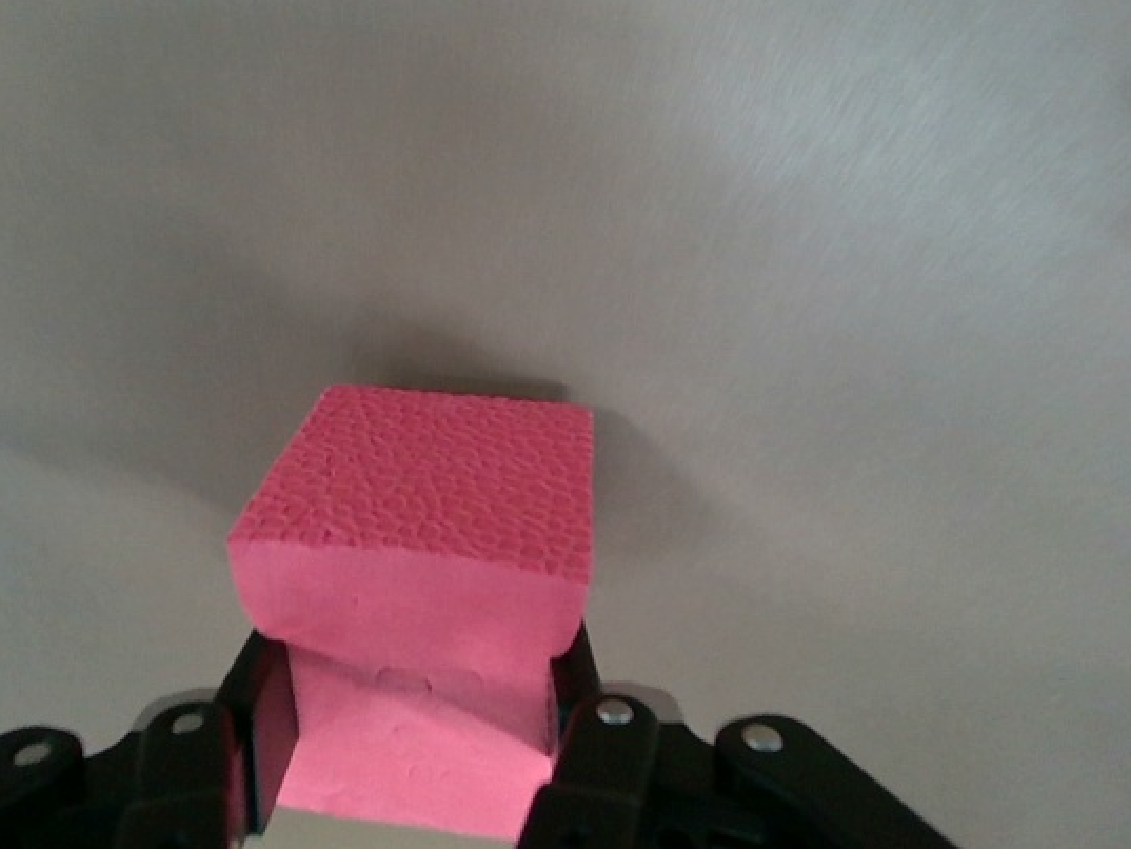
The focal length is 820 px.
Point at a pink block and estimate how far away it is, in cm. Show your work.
Position in the image: (411, 544)
Opposite edges: (242, 593), (577, 625)
Span in the image = √((577 − 242)² + (625 − 593)²) = 337 px
True span ≈ 5.6 cm
Depth = focal length × true span / span in the image = 820 × 5.6 / 337 = 13.6 cm
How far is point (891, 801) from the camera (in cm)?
9.5
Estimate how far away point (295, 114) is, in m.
0.176
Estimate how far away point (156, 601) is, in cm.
22.2
